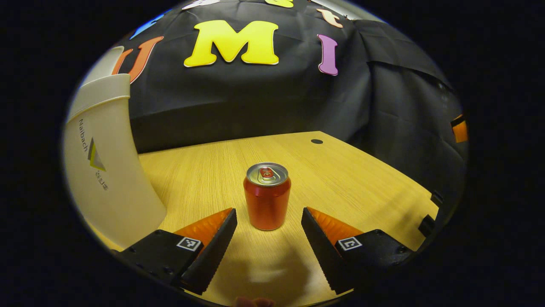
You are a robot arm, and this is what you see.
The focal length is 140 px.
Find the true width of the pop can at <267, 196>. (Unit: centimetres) 5.5 cm
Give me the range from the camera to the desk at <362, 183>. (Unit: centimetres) 29.6 cm
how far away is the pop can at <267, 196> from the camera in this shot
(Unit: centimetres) 15.1 cm
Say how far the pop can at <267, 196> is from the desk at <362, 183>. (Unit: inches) 11.3 in
